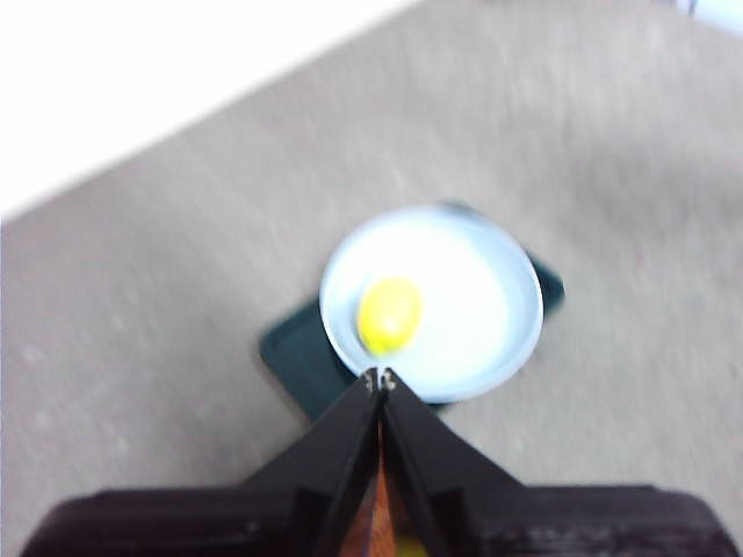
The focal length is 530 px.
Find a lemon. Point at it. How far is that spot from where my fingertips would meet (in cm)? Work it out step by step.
Where the fingertips would meet: at (384, 405), depth ≈ 12.3 cm
Lemon: at (390, 308), depth ≈ 45.5 cm
Ahead = object depth - fingertip depth = 45.5 - 12.3 = 33.2 cm
Right of the fingertips ≈ 0.8 cm
Down from the fingertips ≈ -0.5 cm
Straight-line distance = √(ahead² + right² + down²) = √(33.2² + 0.8² + (-0.5)²) = 33.2 cm
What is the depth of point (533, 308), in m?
0.480
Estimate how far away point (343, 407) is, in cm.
10.6
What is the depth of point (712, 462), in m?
0.418
